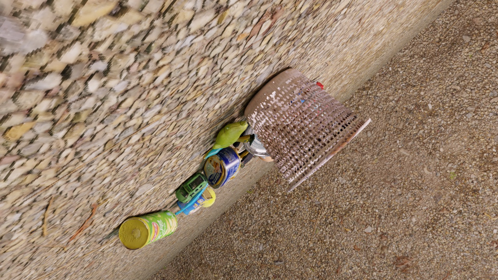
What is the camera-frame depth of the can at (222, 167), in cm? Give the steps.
Opposite edges: (206, 177), (239, 156)
Real size across the view ≈ 9.9 cm
Apparent size = √((239 - 206)² + (177 - 156)²) = 39 px
Focal length ≈ 360 px
Distance = focal length × real size / apparent size = 360 × 9.9 / 39 = 91.4 cm
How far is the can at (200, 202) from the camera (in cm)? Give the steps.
Opposite edges: (179, 208), (214, 191)
Real size across the view ≈ 11.7 cm
Apparent size = √((214 - 179)² + (208 - 191)²) = 39 px
Distance = focal length × real size / apparent size = 360 × 11.7 / 39 = 108.0 cm
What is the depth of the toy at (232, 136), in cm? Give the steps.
Opposite edges: (214, 142), (248, 124)
Real size across the view ≈ 8.2 cm
Apparent size = √((248 - 214)² + (142 - 124)²) = 38 px
Distance = focal length × real size / apparent size = 360 × 8.2 / 38 = 77.7 cm
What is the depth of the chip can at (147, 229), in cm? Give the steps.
Opposite edges: (119, 238), (177, 219)
Real size across the view ≈ 15.2 cm
Apparent size = √((177 - 119)² + (238 - 219)²) = 61 px
Distance = focal length × real size / apparent size = 360 × 15.2 / 61 = 89.7 cm
